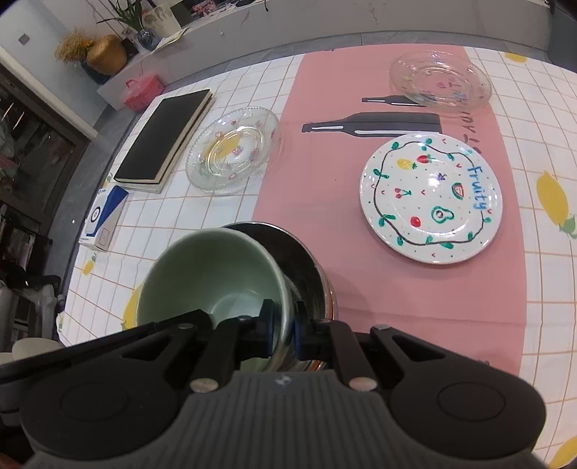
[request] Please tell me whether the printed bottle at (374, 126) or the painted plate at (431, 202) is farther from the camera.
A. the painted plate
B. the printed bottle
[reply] B.
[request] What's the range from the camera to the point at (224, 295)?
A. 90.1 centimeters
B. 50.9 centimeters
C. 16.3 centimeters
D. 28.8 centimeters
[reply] C.
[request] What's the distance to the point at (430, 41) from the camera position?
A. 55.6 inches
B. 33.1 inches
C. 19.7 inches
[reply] B.
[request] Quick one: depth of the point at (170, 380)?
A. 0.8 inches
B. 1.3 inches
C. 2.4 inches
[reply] C.
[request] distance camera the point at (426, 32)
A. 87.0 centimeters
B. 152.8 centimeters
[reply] A.
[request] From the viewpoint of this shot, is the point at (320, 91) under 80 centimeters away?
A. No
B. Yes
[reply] B.
